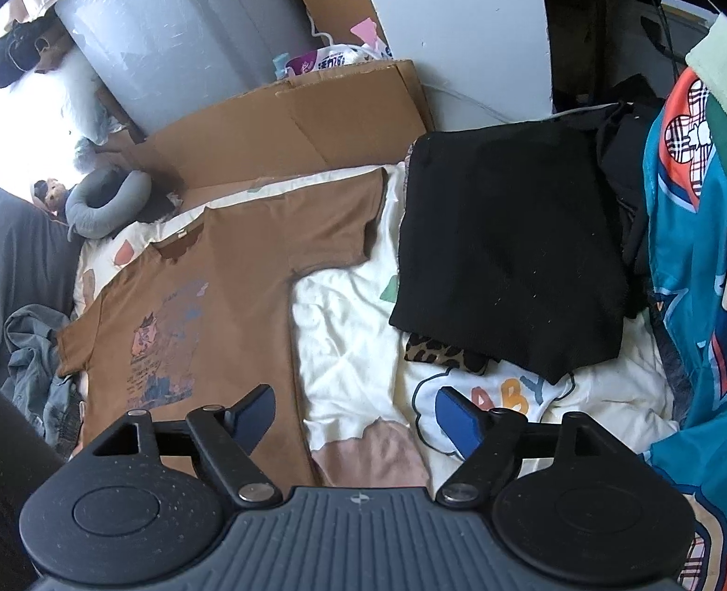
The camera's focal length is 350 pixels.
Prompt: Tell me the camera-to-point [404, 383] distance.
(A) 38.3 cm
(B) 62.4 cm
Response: A

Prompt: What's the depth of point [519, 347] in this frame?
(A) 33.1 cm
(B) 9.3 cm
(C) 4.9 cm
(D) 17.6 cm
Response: A

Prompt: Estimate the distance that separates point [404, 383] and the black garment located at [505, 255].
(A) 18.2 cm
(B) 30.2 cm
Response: A

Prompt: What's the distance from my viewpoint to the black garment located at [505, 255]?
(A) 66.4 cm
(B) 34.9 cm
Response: B

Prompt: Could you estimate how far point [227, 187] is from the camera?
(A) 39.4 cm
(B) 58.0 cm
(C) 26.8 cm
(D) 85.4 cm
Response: D

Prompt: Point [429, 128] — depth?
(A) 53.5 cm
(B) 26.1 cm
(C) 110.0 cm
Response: A

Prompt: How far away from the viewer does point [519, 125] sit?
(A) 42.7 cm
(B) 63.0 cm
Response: A

